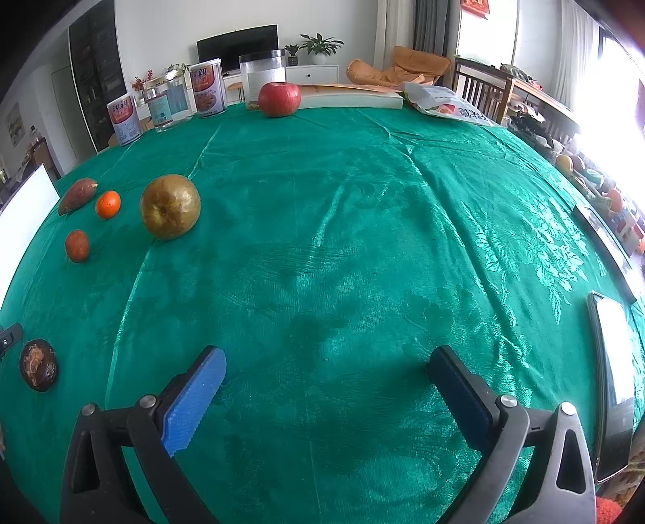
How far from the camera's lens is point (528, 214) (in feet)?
0.618

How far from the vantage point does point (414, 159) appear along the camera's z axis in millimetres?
234

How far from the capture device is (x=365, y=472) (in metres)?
0.081

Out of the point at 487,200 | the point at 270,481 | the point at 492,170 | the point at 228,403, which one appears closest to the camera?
the point at 270,481

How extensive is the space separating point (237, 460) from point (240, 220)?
0.508ft

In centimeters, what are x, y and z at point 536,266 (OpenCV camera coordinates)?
(17.0, -1.0, 14.8)

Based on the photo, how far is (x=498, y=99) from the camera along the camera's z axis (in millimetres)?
1147

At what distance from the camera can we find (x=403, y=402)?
0.327 feet

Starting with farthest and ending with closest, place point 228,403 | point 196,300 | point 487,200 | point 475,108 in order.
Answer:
point 475,108 → point 487,200 → point 196,300 → point 228,403

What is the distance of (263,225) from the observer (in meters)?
0.169

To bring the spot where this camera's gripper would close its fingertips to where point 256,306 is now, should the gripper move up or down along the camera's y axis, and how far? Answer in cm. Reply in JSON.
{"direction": "up", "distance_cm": 2.1}

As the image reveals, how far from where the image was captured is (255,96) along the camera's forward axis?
0.345 metres

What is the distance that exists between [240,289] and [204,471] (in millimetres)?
101

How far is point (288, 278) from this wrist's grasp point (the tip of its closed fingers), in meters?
0.045

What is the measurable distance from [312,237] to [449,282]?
9.2 centimetres

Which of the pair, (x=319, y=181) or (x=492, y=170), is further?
(x=492, y=170)

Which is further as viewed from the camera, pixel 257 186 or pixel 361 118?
pixel 361 118

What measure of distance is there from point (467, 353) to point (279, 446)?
0.103 m

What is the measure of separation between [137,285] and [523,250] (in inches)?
11.78

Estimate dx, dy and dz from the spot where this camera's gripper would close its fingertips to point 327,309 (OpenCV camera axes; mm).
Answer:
(-1, -20, 0)

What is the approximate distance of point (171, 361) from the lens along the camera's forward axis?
0.109 metres

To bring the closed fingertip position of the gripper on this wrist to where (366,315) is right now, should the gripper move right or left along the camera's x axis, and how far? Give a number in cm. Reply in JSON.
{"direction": "right", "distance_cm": 1.9}

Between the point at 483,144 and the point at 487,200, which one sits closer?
the point at 487,200

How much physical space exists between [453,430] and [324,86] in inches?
19.92

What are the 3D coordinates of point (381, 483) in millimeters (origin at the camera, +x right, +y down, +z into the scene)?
(23, 88, 77)

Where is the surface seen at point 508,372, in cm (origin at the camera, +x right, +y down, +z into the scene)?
(10.0, 5.2, 10.3)

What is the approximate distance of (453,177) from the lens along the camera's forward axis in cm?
21.7
